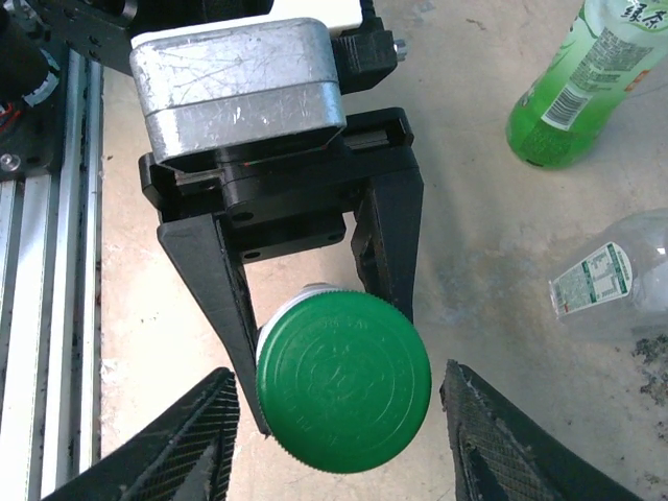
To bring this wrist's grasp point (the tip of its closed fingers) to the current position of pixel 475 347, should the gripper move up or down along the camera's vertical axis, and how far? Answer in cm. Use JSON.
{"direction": "down", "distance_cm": 3.8}

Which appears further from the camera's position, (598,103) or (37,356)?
(37,356)

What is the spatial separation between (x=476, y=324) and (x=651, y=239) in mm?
123

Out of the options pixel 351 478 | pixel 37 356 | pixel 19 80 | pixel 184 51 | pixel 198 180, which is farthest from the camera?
pixel 19 80

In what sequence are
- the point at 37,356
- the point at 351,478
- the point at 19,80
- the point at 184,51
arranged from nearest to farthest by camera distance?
1. the point at 184,51
2. the point at 351,478
3. the point at 37,356
4. the point at 19,80

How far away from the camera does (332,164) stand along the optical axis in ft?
0.47

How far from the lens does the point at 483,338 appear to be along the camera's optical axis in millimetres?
293

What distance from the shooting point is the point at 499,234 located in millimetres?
323

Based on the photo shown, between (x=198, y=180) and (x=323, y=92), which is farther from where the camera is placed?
(x=198, y=180)

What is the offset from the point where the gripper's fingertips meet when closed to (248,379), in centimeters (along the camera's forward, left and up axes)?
(4.3, 3.0, -1.2)

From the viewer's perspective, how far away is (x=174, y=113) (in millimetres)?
79

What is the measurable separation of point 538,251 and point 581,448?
13.9 cm

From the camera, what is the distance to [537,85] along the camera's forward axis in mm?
302

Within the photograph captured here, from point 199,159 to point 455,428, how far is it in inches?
3.14

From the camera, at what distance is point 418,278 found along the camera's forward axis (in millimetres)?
311

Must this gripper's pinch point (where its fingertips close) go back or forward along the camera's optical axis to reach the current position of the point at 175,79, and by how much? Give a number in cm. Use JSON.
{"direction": "back", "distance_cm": 1.7}

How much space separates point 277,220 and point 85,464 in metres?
0.23

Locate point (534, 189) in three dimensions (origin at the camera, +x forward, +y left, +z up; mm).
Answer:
(337, -166, 49)

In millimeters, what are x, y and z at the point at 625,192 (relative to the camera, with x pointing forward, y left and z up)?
(335, -241, 46)

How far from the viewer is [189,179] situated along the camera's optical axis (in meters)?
0.15

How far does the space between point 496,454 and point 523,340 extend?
0.25m

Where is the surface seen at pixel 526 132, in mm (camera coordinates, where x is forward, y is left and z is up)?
(321, -152, 92)

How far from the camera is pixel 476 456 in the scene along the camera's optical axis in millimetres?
79

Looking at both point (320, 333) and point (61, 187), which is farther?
point (61, 187)

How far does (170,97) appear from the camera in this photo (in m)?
0.08

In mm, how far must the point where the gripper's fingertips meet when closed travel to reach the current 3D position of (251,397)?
56

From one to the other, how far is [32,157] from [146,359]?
8.11 inches
